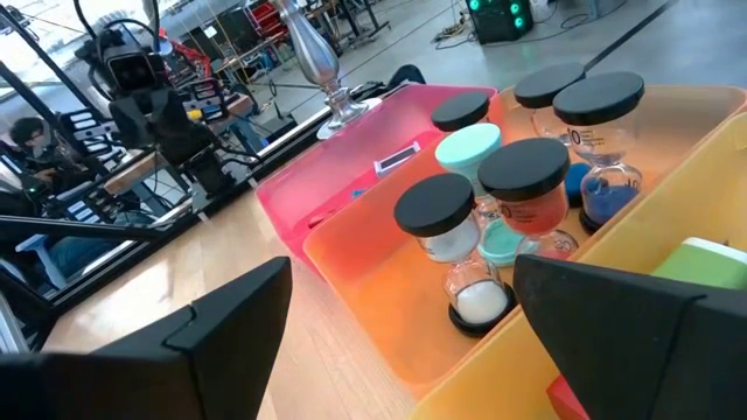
**Quick check: fingertips to the orange tray at x=375, y=266, along the approach axis, how far in centimetres?**
Around 21.1 centimetres forward.

**Find the left/right offset of the orange tray at x=375, y=266 relative to the tips of the gripper. (Unit: centimetres)**
Maybe 0.8 centimetres to the left.

